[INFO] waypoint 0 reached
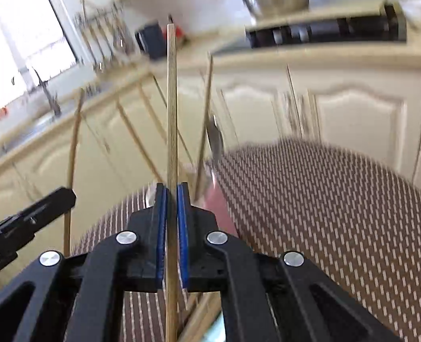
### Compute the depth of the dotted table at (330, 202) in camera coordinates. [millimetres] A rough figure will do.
312 millimeters

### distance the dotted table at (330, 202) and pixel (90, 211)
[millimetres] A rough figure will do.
1198 millimeters

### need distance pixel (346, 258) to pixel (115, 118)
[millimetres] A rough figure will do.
1169 millimeters

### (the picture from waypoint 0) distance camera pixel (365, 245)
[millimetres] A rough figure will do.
241 millimeters

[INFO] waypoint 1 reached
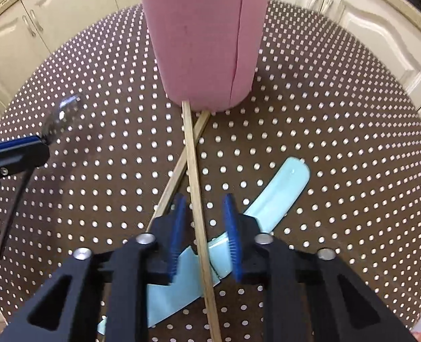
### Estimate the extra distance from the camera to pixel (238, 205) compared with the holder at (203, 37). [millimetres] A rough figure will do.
38 millimeters

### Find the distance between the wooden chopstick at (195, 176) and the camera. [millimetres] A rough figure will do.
135 millimeters

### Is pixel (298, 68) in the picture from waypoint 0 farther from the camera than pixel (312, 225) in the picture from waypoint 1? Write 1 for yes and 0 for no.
1

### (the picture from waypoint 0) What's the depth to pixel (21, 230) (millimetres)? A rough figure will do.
124 millimeters

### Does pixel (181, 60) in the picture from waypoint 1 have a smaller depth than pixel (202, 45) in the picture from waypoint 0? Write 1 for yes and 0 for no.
1

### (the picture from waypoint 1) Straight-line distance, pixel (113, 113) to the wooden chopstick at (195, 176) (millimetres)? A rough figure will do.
93 millimeters

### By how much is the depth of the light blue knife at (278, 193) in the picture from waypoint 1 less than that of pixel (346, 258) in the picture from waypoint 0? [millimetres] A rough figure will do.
111 millimeters

